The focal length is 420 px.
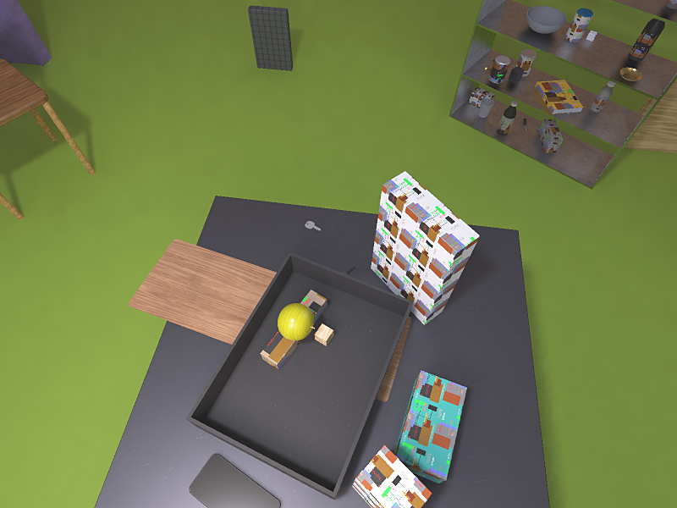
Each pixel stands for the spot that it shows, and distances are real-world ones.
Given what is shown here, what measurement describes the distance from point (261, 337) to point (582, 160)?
2054 millimetres

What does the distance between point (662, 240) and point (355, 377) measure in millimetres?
1843

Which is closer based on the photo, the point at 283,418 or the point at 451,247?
the point at 451,247

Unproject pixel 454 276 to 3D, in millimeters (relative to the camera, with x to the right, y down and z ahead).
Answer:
(223, 43, 807)

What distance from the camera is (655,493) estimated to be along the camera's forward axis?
139.8 cm

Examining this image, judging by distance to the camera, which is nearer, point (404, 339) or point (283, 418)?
point (283, 418)

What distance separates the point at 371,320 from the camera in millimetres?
954

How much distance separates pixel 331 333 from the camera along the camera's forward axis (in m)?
0.91

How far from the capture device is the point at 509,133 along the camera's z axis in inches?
91.52

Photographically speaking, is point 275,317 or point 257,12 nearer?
point 275,317

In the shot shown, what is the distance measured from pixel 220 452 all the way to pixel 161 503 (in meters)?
0.13

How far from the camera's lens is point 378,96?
98.60 inches

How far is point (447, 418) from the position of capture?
77.9 centimetres

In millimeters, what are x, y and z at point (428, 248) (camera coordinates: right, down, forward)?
(163, -10, 765)

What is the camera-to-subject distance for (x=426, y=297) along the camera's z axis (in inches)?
34.40

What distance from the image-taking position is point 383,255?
93.3 cm

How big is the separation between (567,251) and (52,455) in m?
2.19
